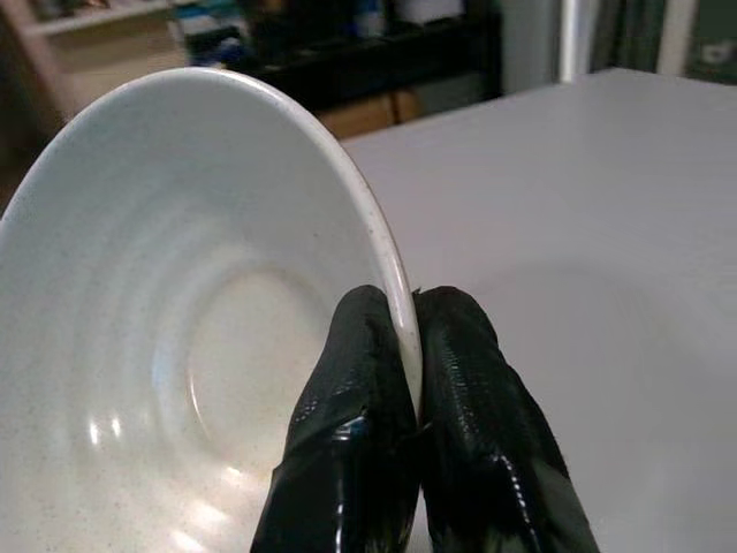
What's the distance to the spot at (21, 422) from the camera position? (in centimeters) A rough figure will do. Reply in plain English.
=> The distance from the camera to the spot at (21, 422) is 15 centimetres.
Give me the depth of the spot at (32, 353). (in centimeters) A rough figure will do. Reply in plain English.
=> Looking through the camera, the spot at (32, 353) is about 15 centimetres away.
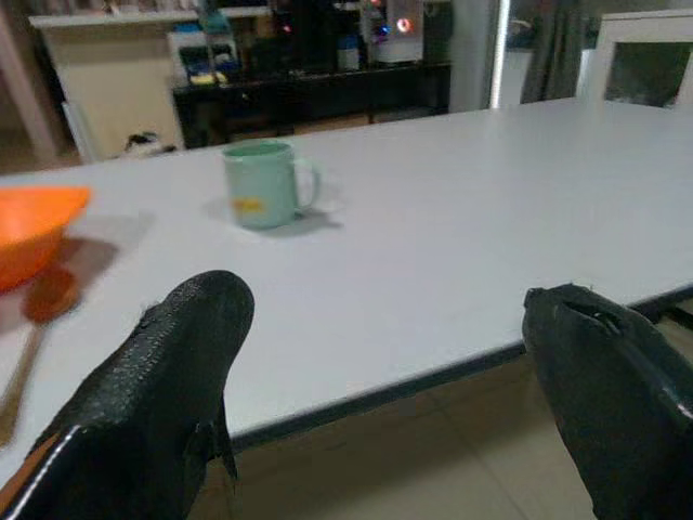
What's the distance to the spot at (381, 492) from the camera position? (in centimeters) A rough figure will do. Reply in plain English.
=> The distance from the camera to the spot at (381, 492) is 86 centimetres.
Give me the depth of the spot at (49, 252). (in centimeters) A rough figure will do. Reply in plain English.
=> Looking through the camera, the spot at (49, 252) is about 37 centimetres away.
